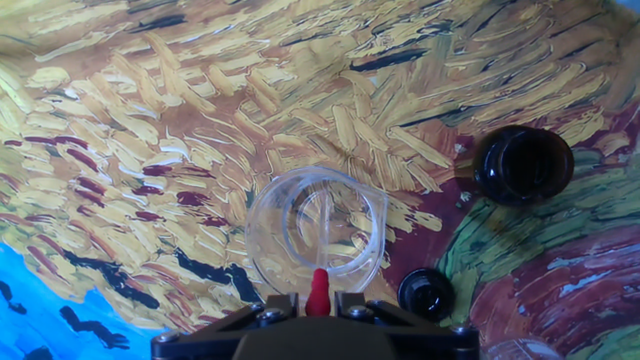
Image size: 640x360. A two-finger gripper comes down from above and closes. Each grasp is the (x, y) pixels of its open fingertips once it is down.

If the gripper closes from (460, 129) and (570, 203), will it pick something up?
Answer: Yes

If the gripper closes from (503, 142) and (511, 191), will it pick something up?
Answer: No

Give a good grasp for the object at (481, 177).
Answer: [[508, 109], [517, 223]]

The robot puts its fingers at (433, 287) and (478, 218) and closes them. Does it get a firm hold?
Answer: No

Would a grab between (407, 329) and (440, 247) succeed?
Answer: Yes

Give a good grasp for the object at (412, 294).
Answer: [[414, 321], [445, 260]]

